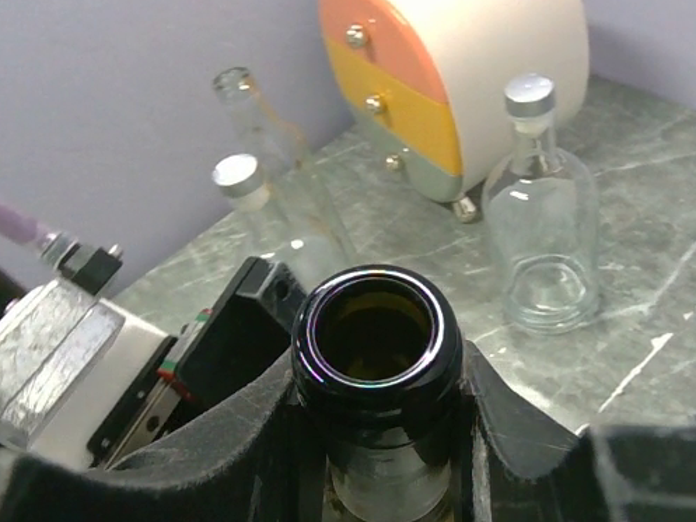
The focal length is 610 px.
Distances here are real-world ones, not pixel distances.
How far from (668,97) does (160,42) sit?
0.58 metres

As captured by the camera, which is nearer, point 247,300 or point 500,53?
point 247,300

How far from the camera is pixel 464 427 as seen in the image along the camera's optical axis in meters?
0.12

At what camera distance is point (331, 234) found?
1.684 ft

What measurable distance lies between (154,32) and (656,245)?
0.56 meters

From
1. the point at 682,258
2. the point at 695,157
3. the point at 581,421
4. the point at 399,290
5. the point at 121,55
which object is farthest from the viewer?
the point at 121,55

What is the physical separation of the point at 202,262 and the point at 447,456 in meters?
0.66

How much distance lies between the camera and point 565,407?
48.6 centimetres

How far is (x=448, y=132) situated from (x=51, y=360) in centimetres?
41.7

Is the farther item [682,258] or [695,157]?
[695,157]

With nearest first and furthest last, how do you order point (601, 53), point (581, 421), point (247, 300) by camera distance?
1. point (247, 300)
2. point (581, 421)
3. point (601, 53)

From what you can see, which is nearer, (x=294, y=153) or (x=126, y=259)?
(x=294, y=153)

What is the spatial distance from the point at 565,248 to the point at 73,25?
516 millimetres

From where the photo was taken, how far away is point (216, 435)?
87 mm

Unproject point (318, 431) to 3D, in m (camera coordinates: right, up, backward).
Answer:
(-0.005, -0.032, -0.115)

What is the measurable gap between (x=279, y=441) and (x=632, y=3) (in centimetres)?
72.4

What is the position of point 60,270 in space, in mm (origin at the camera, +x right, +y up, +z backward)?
(-84, -3, -190)

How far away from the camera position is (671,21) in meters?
0.63

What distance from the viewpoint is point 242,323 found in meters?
0.25

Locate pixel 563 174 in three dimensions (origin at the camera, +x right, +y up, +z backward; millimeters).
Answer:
(161, 65, -438)

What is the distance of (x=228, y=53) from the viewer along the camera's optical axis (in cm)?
72.5

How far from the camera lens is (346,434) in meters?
0.10

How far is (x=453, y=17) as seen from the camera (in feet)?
1.64
